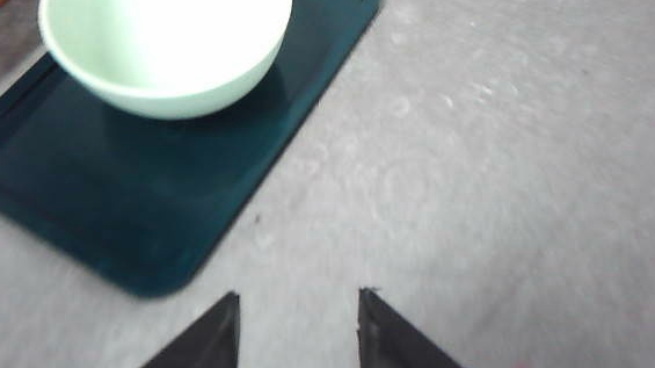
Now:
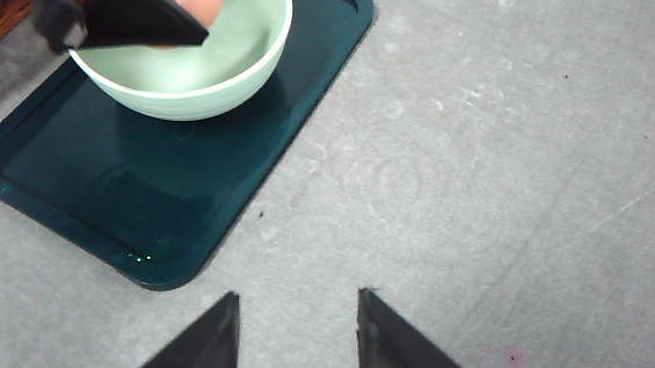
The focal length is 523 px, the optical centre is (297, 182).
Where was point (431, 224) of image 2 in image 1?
[439, 231]
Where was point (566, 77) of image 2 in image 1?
[585, 72]
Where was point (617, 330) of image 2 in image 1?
[635, 348]
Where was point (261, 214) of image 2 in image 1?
[257, 219]
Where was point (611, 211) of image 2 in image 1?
[631, 219]
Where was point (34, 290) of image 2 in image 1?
[14, 300]
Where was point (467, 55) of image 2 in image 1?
[480, 47]
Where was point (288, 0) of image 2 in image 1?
out of view
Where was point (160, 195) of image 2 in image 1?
[150, 198]
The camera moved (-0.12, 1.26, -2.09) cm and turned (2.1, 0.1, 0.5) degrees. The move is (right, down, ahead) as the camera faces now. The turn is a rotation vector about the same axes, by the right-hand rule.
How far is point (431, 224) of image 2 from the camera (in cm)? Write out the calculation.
Match in image 1: (439, 231)
Lens distortion: small
Corrected for the turn = (439, 231) rotated by (-2.1, -0.1, -0.5) degrees = (439, 249)
Parallax in y = 249 - 224 = 25 px
Pixels from centre = 249 - 182 = 67 px
Depth = (focal length * move down - pixels from centre * move ahead) / parallax = (523 * 1.26 - 67 * (-2.09)) / 25 = (658.98 - (-140.03)) / 25 = 799.01 / 25 = 32.0 cm
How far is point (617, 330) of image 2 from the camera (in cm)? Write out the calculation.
Match in image 1: (635, 348)
Lens distortion: small
Corrected for the turn = (635, 348) rotated by (-2.1, -0.1, -0.5) degrees = (639, 366)
Parallax in y = 366 - 330 = 36 px
Pixels from centre = 366 - 182 = 184 px
Depth = (focal length * move down - pixels from centre * move ahead) / parallax = (523 * 1.26 - 184 * (-2.09)) / 36 = (658.98 - (-384.56)) / 36 = 1043.54 / 36 = 29.0 cm
